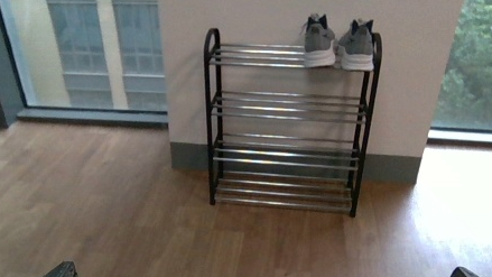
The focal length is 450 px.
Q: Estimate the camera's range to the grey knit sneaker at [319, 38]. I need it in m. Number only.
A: 1.20
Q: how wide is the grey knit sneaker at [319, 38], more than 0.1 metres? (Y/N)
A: N
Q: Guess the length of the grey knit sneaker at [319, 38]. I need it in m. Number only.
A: 0.13
